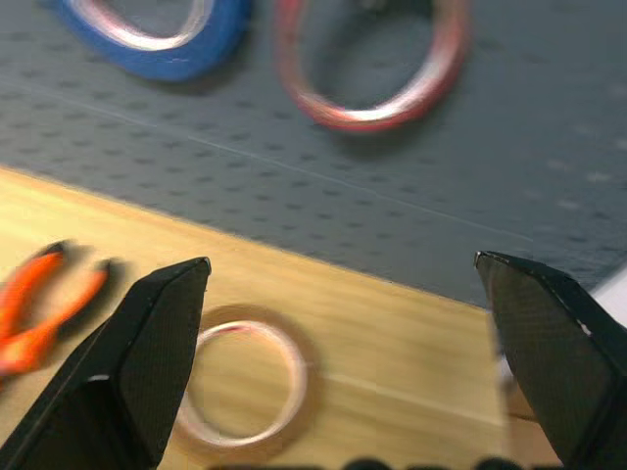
the surface at (104,254) to the surface at (138,221) straight line (centimeters): 3.9
the surface at (101,191) z-depth (centimeters): 32.0
closest between the surface at (138,221) and the surface at (381,42): surface at (381,42)
nearer of the surface at (248,253) and the surface at (279,399): surface at (279,399)
true distance the surface at (279,399) to the surface at (101,191) (centimeters): 22.0
the surface at (100,258) depth (from camera) (centimeters): 29.8
